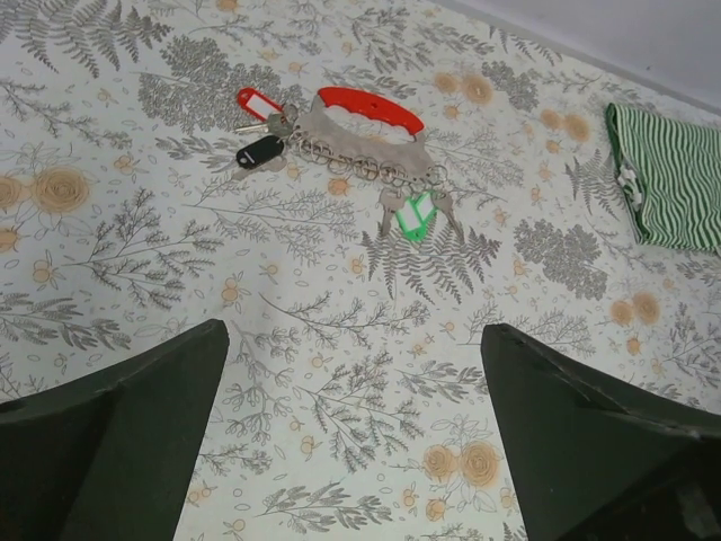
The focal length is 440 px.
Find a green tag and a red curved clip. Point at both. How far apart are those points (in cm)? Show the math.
Green tag: at (414, 216), depth ~ 43.8 cm
Red curved clip: at (354, 100), depth ~ 45.4 cm
Offset across the image ~ 13.7 cm
Depth offset = 45.4 - 43.8 = 1.6 cm
Total distance = sqrt(offset across the image**2 + depth offset**2) = sqrt(13.7**2 + 1.6**2) = 13.8 cm
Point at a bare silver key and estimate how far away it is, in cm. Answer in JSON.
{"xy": [442, 200], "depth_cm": 45.7}
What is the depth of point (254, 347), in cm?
36.3
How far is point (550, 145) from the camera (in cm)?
53.1
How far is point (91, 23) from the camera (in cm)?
39.0
